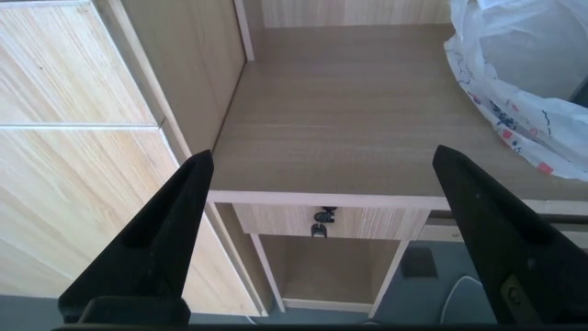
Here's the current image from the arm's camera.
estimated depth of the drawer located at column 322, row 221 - 43.3 centimeters.
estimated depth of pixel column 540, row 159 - 38.7 centimeters.
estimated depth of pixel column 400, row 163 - 41.6 centimeters.
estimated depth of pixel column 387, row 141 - 44.3 centimeters.
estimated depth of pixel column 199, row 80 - 39.6 centimeters.
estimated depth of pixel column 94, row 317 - 6.3 centimeters.
